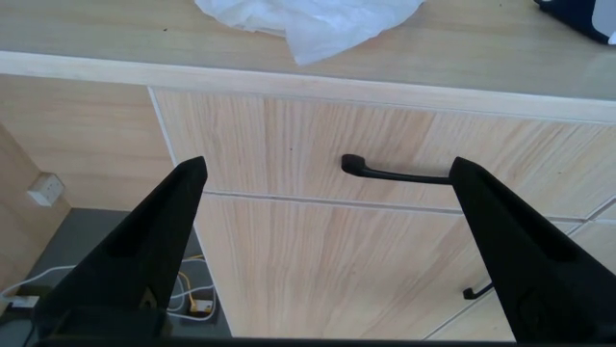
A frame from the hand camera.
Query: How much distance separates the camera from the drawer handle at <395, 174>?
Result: ~30 cm.
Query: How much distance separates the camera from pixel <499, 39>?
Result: ~29 cm.
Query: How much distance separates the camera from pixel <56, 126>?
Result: ~86 cm.
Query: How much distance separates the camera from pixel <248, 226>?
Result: ~39 cm.
